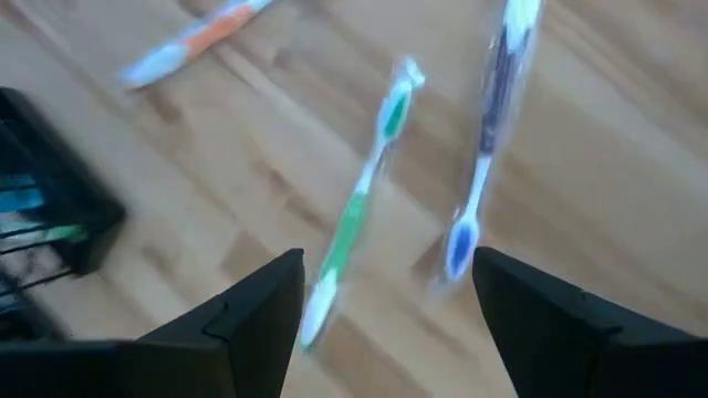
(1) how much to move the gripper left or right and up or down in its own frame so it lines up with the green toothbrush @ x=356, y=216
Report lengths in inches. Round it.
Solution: Left by 1 in, down by 1 in
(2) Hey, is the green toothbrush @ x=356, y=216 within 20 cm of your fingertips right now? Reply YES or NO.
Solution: YES
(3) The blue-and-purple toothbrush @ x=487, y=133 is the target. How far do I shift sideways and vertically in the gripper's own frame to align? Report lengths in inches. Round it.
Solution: Right by 2 in, up by 1 in
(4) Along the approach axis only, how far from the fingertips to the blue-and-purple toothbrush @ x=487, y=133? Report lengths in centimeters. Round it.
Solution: Around 9 cm
